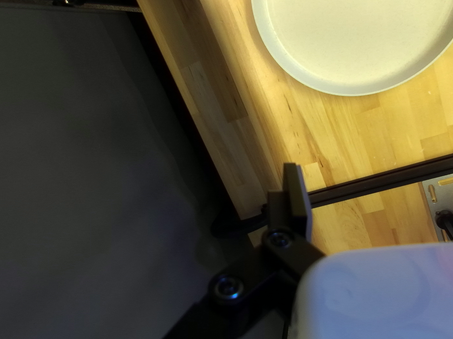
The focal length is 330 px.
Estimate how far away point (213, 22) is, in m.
0.443
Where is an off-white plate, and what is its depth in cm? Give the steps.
Location: (352, 46)
Edge pixels: (267, 47), (446, 47)
Span in pixels = 446 - 267 = 179 px
Real span ~ 21.4 cm
Distance = focal length * real span / span in pixels = 330 * 21.4 / 179 = 39.5 cm
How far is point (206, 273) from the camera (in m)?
0.607
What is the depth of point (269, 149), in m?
0.499
